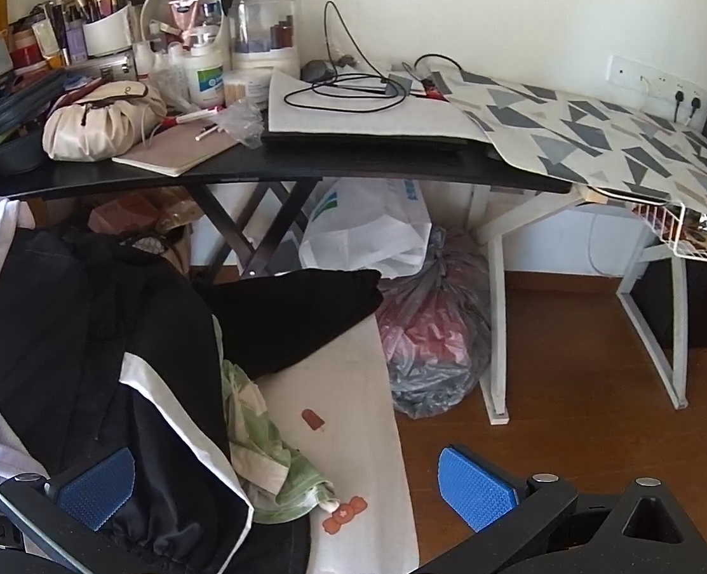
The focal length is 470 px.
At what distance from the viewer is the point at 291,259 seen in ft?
3.728

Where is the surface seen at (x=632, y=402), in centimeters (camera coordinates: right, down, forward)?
(92.6, 34.4, 133.0)

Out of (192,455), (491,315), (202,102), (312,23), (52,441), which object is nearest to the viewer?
(52,441)

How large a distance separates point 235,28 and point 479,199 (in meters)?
0.869

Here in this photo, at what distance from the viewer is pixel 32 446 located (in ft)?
1.233

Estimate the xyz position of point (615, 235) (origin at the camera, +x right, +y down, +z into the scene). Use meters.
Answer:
(1.000, -0.214, 1.603)

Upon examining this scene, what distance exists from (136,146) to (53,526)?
0.853 metres

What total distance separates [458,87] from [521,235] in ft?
2.199

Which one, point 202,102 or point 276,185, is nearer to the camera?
point 202,102

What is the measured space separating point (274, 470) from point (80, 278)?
321 mm

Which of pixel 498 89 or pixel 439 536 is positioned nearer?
pixel 439 536

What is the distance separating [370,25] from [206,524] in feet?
3.829

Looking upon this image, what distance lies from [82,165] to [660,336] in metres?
1.877

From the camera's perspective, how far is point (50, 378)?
406 mm

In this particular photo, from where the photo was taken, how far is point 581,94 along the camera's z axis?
1.241 meters

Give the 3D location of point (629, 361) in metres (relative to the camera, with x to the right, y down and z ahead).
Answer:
(0.991, 0.233, 1.473)

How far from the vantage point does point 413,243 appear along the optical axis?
1.146 metres

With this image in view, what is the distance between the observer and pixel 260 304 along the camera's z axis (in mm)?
757

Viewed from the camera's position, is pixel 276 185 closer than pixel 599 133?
No

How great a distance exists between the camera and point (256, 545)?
47.6 centimetres

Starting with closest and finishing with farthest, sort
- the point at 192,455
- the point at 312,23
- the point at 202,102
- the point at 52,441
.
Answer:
1. the point at 52,441
2. the point at 192,455
3. the point at 202,102
4. the point at 312,23

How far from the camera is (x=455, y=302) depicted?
1219 millimetres

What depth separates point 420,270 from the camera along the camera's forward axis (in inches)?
46.79
